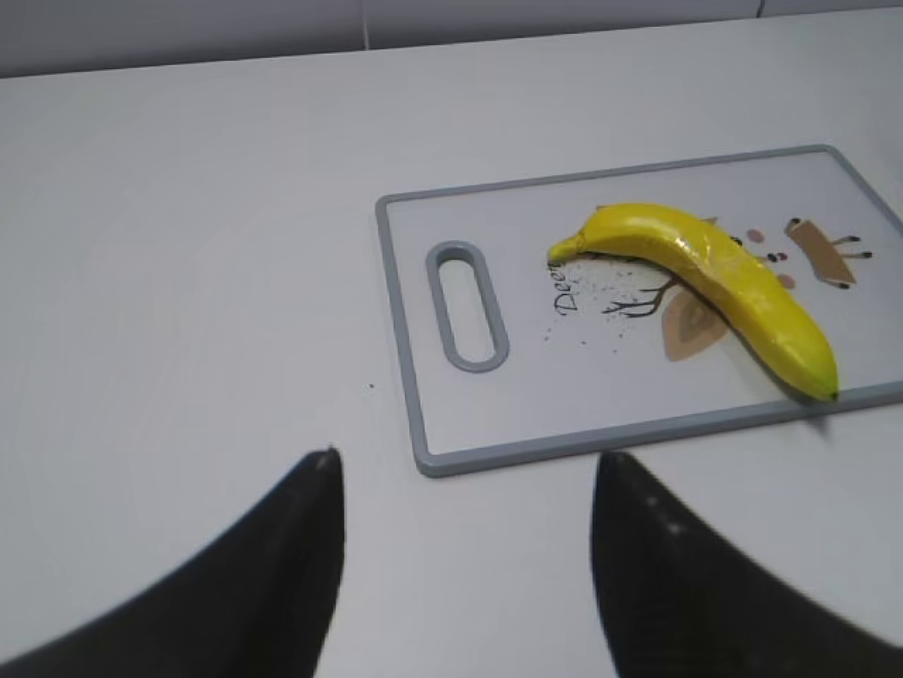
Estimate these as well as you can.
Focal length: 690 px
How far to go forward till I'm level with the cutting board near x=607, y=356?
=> 10.8 in along the approach axis.
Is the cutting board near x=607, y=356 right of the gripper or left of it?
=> From what I can see, right.
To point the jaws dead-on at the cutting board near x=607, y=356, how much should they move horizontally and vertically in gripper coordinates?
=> You'd move 3.4 in to the right and 3.6 in down.
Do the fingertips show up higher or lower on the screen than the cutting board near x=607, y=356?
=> In the picture, the fingertips appear lower than the cutting board near x=607, y=356.
